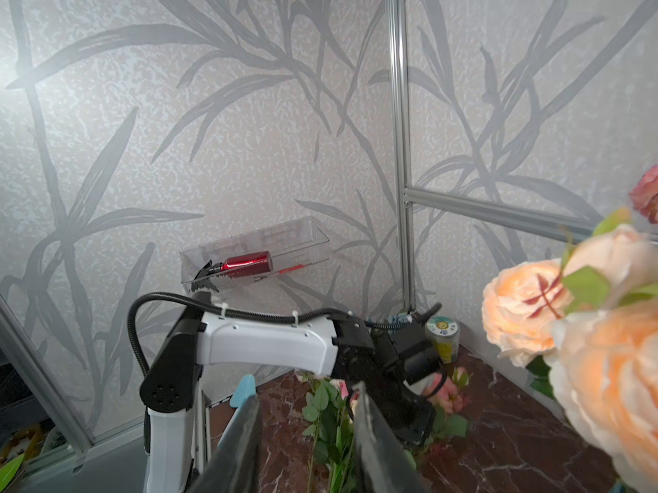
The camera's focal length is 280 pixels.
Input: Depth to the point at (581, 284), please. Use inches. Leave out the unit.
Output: 5
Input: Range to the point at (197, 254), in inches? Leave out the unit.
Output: 26
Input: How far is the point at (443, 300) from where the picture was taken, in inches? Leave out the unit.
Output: 35
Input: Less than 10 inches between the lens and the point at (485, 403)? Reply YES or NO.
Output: NO
